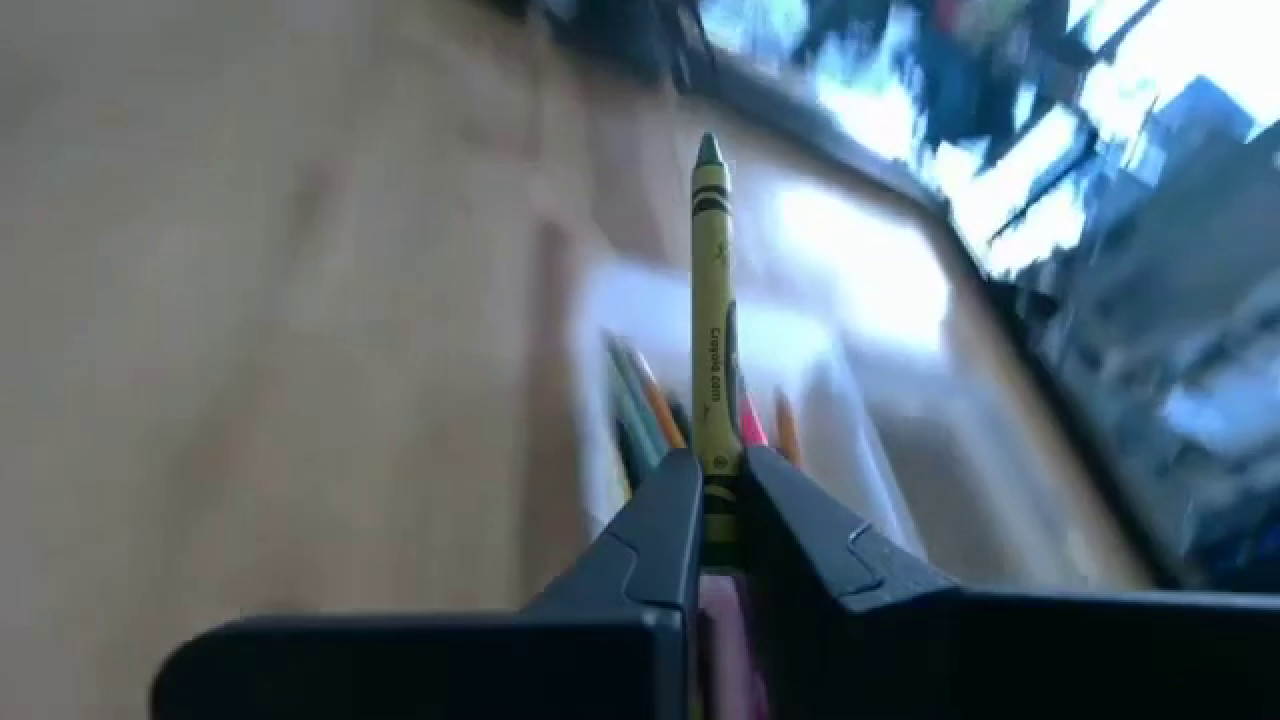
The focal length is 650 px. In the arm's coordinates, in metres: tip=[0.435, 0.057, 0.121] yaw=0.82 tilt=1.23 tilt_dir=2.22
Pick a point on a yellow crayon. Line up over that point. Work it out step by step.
Yellow crayon: pixel (709, 301)
Spot straight below the gripper: (713, 470)
Gap right in the image ≈ -0.008 m
Gap up in the image ≈ 0.022 m
Image right, in the arm's axes = (cos(yaw), sin(yaw)) = (cos(0.82), sin(0.82)) = (0.682, 0.731)
Image up, in the arm's axes = (-sin(yaw), cos(yaw)) = (-0.731, 0.682)
Move = gap right × image right + gap up × image up = -0.008 × (0.682, 0.731) + 0.022 × (-0.731, 0.682) = (-0.022, 0.009) m
Target = tip + move = (0.435, 0.057) + (-0.022, 0.009) = (0.413, 0.066) m
Length of the move = √((-0.022)² + 0.009²) = 0.024 m
Already lined up (within 0.02 m)? 0.024 ≥ 0.02, so no
